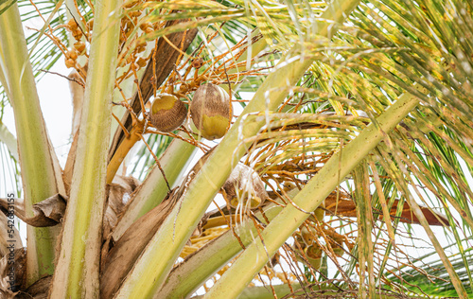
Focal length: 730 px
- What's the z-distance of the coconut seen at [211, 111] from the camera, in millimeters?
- 2483 millimeters
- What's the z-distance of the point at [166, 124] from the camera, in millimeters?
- 2612 millimeters
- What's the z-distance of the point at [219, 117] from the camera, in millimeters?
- 2499 millimeters
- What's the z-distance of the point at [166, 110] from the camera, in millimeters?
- 2574 millimeters
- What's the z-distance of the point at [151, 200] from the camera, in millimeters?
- 3094 millimeters
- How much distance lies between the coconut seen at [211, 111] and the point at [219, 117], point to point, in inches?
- 1.6 inches
